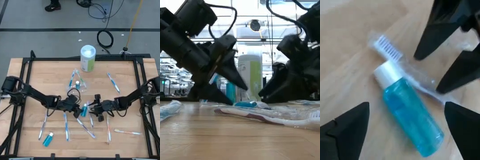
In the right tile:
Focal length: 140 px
What is the distance between the camera and the spot at pixel 381,88 (mm)?
Answer:
139
Depth reading at the small blue tube @ 412,113 (mm)?
Answer:
128
How far off is the spot at pixel 382,134 from whoever took this picture (mm)?
Answer:
124
Please report the distance between the lens and the spot at pixel 456,52. (in mm)
Answer:
245
